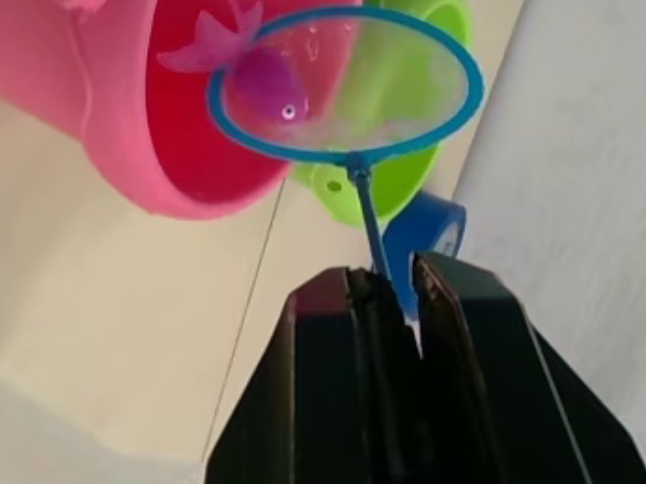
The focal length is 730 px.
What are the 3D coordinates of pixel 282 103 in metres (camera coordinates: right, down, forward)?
(-0.011, -0.037, 0.197)

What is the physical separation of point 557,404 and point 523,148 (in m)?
0.76

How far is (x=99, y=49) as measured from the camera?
6.77 inches

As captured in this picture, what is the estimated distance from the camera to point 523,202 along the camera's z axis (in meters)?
0.80

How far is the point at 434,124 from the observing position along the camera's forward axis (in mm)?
190

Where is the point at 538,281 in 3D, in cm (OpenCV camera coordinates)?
(24.0, 4.4, 81.0)

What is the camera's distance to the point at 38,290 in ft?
0.96

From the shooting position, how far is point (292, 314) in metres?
0.07

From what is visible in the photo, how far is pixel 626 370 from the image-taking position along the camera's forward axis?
0.78 metres

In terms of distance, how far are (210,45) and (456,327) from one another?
0.15 m

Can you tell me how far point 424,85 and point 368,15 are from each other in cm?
3.0

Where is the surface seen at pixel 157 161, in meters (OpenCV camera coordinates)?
(-0.048, -0.023, 0.215)

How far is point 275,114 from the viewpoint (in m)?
0.20

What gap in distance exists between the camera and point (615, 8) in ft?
2.38

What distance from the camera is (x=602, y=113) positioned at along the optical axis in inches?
29.46
